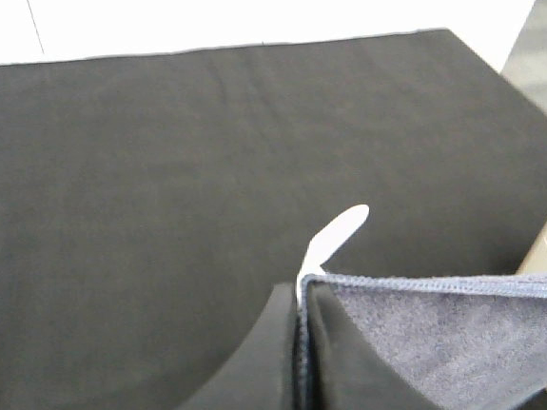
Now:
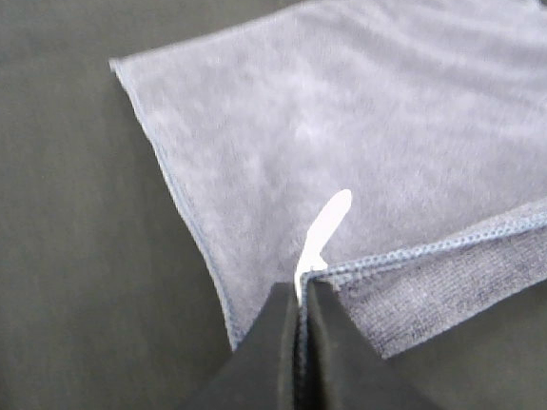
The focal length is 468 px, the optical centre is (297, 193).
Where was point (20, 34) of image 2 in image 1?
[91, 376]
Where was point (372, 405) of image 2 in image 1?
on the gripper
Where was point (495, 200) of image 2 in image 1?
out of view
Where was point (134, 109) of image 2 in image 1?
out of view
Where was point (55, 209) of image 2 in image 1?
out of view
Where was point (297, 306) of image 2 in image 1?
on the gripper
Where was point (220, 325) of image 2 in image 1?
out of view
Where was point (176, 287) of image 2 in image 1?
out of view
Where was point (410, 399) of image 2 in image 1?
on the gripper
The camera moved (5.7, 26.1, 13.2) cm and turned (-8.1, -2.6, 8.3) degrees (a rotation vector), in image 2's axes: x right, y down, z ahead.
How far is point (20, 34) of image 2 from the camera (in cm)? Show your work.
Match in image 1: (91, 376)
Lens distortion: small
With the camera's turn undone = (91, 376) rotated by (8.1, 2.6, -8.3) degrees = (147, 325)
Disparity in y = 325 - 34 = 291 px
Pixels from centre = 325 - 193 = 132 px
Depth = (focal length * move down - pixels from centre * move ahead) / disparity = (468 * 26.1 - 132 * 13.2) / 291 = (12214.8 - 1742.4) / 291 = 10472.4 / 291 = 36.0 cm
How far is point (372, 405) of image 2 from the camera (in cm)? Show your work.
Match in image 1: it moves with the camera, so can't triangulate
Depth ≈ 6.7 cm
